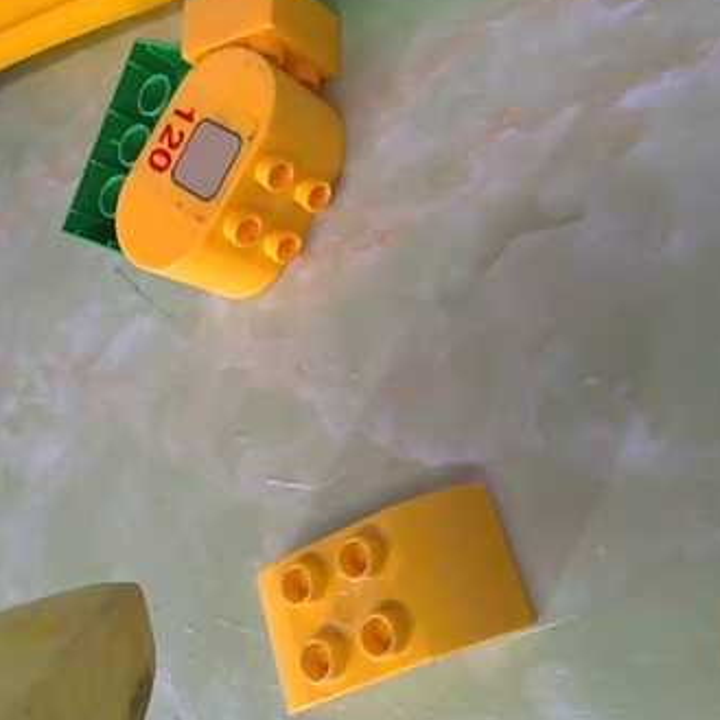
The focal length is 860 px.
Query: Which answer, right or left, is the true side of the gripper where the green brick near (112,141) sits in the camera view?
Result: Left.
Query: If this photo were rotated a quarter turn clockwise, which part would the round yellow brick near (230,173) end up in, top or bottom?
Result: Top.
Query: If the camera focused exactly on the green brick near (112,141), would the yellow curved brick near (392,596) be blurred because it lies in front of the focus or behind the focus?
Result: In front of the focus.
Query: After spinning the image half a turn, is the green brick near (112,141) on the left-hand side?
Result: No.
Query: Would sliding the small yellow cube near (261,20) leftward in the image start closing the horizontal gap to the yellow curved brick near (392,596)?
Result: No.
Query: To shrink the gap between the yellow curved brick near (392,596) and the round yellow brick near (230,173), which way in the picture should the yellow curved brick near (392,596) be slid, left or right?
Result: Left.
